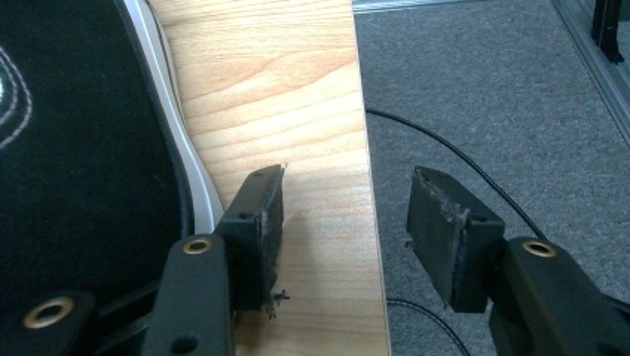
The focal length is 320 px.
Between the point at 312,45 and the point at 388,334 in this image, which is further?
the point at 312,45

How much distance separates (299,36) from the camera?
16.1cm

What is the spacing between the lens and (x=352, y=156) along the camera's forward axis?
4.81 inches

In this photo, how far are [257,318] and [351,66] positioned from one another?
0.11 metres

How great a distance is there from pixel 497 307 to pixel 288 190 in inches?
2.89

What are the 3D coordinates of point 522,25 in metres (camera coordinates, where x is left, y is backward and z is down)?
(-0.668, -1.030, -0.489)

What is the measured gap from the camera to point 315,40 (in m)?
0.16

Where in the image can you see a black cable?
[464, 156]

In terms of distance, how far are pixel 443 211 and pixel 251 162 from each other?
7.6 cm

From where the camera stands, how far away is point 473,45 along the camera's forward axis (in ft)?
3.33

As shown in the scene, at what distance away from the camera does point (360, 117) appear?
0.429ft

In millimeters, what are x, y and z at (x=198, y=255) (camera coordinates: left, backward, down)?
(23, -63, 15)

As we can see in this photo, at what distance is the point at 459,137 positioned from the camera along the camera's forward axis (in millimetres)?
851

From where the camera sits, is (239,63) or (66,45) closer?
(66,45)

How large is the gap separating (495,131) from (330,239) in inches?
35.00

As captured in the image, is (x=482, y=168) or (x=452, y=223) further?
(x=482, y=168)

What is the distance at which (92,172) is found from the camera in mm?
95

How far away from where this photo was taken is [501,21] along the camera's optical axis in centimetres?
105.3
